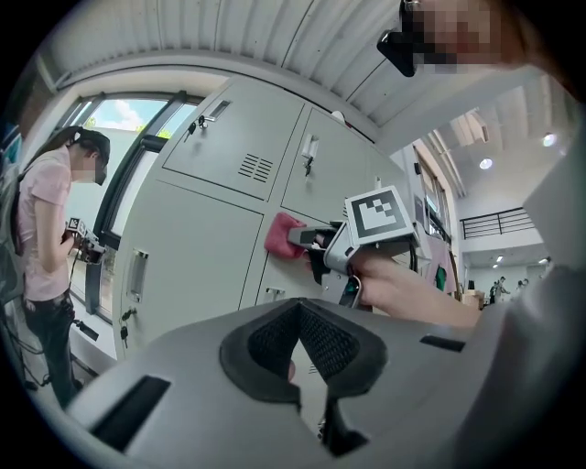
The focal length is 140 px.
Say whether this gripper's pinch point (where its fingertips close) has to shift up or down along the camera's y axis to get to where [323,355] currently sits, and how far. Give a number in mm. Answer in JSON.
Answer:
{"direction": "down", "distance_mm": 28}

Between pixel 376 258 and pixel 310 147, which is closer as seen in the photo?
pixel 376 258

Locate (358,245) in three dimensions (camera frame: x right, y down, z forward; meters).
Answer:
(0.066, 0.013, 0.136)

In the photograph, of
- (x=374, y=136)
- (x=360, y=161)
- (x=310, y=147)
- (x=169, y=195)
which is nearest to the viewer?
(x=169, y=195)

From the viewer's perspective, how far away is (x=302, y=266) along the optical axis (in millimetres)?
308

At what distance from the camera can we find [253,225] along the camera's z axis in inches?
11.01

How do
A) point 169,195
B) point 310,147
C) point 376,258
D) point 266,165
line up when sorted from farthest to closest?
point 310,147
point 266,165
point 169,195
point 376,258

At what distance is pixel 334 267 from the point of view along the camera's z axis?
153mm

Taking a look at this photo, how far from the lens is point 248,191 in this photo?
28.5 cm

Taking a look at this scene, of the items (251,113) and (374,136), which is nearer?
(251,113)

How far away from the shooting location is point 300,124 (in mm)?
366

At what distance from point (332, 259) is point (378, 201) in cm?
8.4

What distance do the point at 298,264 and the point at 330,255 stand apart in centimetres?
16.1

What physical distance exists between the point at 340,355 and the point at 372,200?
0.497 feet

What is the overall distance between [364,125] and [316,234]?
5.256 feet

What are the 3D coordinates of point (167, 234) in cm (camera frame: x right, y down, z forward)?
(-24.8, 0.4, 21.2)

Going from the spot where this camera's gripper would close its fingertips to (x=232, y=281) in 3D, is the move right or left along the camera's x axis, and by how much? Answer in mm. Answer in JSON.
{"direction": "left", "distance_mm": 131}

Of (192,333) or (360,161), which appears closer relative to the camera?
(192,333)

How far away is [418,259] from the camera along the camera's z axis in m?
0.881

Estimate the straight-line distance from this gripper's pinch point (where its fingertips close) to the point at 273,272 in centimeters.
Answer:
18.3

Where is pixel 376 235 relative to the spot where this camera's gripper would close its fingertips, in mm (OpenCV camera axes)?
(75, -51, 18)

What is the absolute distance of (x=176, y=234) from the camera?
0.220 metres

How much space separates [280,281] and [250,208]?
0.169 meters

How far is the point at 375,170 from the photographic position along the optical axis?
47.2 cm

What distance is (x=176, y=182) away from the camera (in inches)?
8.96

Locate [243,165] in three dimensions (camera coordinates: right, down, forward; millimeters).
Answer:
(-119, -155, 287)

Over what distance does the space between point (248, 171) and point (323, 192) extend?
0.648ft
